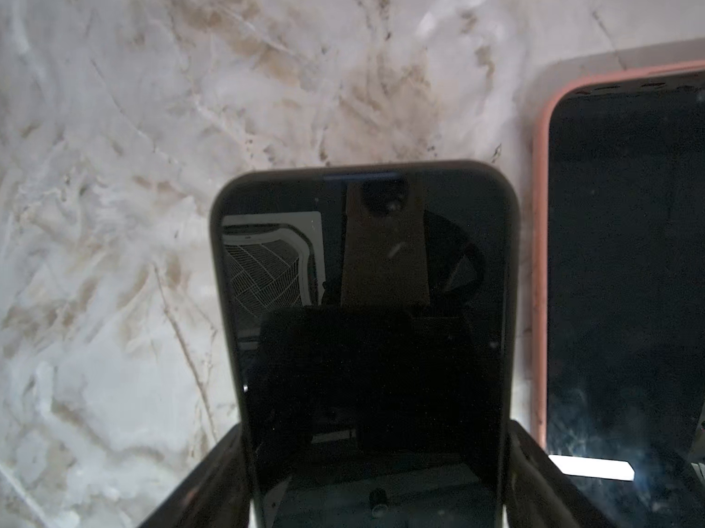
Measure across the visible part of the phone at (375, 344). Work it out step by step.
True span ~ 7.7 cm
Edge pixels: (228, 346), (512, 343)
Apparent span = sqrt((512 - 228)**2 + (346 - 343)**2) = 284 px
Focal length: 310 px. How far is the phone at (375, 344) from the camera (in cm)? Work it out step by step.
Depth = focal length * true span / apparent span = 310 * 7.7 / 284 = 8.4 cm
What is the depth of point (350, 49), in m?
0.12
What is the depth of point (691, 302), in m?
0.10
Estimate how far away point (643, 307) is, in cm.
9.9
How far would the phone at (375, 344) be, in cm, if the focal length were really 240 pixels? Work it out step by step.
Depth = focal length * true span / apparent span = 240 * 7.7 / 284 = 6.5 cm
